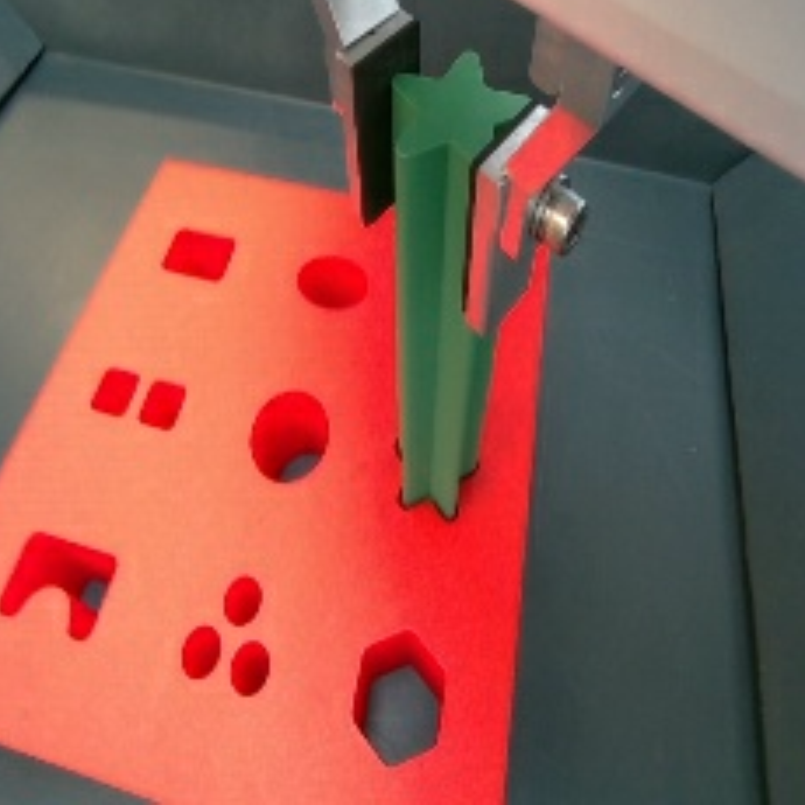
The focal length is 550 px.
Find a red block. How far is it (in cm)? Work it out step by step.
Location: (197, 565)
Edges: (3, 468), (527, 512)
Span in the image = √((527 − 3)² + (512 − 468)²) = 526 px
Real span ≈ 23.2 cm
Depth = focal length × real span / span in the image = 550 × 23.2 / 526 = 24.3 cm
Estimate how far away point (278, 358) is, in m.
0.267
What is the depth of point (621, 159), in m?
0.395
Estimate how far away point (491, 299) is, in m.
0.135
